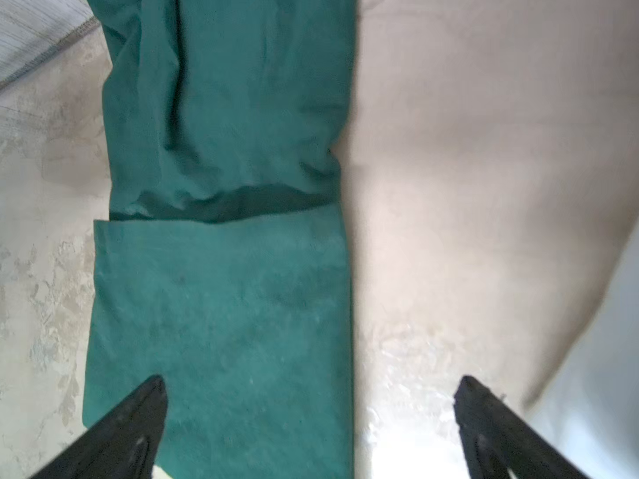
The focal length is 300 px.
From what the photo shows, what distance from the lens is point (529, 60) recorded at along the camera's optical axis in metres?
0.148

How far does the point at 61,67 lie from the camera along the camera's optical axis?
0.356m

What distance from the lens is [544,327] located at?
0.480ft

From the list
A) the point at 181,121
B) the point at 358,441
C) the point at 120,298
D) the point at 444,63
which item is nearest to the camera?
the point at 444,63

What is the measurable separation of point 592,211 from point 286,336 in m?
0.167

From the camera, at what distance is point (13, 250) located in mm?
409

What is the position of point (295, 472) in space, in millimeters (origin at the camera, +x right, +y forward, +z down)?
(-15, 183, 131)

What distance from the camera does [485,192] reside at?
15.7 cm

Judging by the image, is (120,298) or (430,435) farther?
(120,298)

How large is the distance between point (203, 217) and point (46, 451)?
375 mm

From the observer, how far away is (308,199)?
0.185 metres

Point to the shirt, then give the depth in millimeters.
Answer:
[223, 289], 207 millimeters

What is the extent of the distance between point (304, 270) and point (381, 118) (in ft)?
0.323

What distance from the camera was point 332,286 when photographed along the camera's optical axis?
0.580 feet

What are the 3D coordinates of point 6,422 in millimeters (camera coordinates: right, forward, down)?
(-438, 412, 239)

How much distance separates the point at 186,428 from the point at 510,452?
0.226m

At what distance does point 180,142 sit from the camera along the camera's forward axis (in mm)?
237

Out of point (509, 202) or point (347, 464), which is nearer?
point (509, 202)
